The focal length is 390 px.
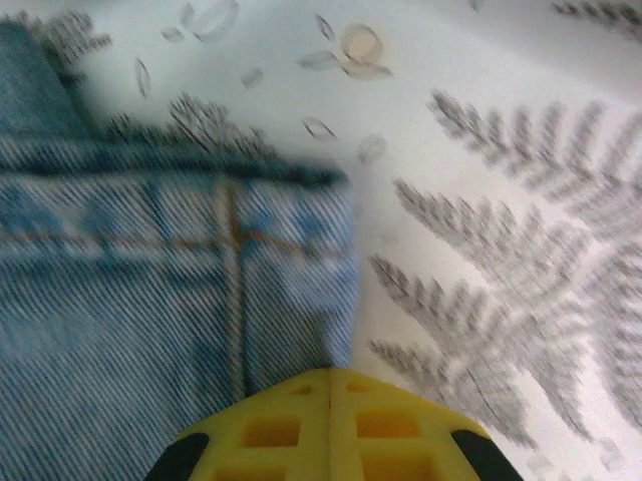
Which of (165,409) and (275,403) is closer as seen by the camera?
(275,403)

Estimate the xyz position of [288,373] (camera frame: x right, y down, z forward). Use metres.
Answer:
(-0.008, 0.031, 0.091)

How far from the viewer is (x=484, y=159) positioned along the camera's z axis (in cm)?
8.4

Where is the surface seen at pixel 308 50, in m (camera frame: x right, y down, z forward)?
(-0.003, -0.041, 0.083)

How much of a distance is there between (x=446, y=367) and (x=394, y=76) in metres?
0.068

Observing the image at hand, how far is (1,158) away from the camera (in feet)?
0.277

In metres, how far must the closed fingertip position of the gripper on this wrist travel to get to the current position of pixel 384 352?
0.016

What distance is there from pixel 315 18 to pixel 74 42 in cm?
5.5

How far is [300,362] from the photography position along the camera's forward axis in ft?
0.298

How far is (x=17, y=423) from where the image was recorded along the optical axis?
3.73 inches

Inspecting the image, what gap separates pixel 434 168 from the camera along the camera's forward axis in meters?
0.086

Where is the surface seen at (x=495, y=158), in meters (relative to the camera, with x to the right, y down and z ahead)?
(0.037, -0.018, 0.084)

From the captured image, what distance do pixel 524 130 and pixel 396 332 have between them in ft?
0.173

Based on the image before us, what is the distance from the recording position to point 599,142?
81mm

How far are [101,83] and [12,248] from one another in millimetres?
43

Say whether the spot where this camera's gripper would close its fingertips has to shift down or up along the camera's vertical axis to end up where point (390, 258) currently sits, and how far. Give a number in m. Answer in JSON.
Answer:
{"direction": "up", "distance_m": 0.031}

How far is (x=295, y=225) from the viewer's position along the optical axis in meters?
0.084

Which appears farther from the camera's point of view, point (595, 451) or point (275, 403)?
point (595, 451)

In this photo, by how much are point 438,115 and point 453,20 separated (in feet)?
0.062

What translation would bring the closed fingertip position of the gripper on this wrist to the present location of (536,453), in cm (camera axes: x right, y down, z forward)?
(5.1, 1.7, 0.2)

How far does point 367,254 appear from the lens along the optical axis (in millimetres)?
90

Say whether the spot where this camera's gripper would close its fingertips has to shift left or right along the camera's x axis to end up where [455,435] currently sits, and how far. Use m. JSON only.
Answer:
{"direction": "right", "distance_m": 0.020}

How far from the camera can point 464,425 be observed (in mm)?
65

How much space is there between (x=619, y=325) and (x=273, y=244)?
0.264 feet
